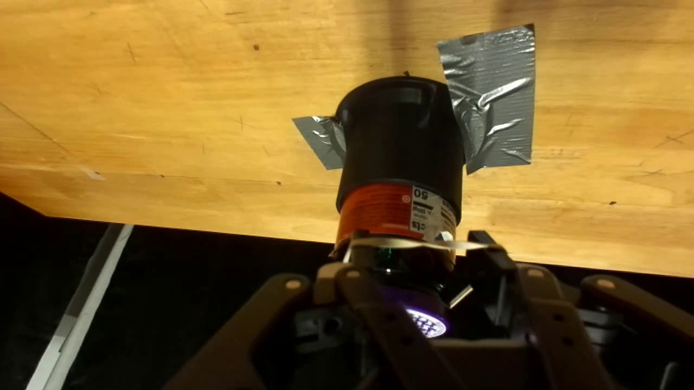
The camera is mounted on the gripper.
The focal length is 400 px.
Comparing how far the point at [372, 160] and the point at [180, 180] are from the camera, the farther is the point at [180, 180].
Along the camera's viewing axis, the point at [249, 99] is 29.6 centimeters out.
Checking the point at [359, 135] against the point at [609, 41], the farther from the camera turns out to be the point at [359, 135].
